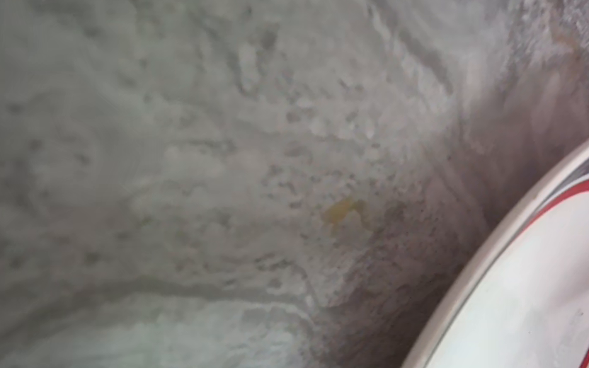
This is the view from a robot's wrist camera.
Along the camera's viewing axis, the surface at (x=451, y=6) is 0.087 m out.
The distance separating the surface at (x=260, y=223) and the surface at (x=83, y=345) is roughly 0.028 m.
Relative to the camera, the surface at (x=329, y=318) sits at a depth of 0.097 m.
The distance from the surface at (x=451, y=6) to the surface at (x=521, y=130) is 0.041 m.
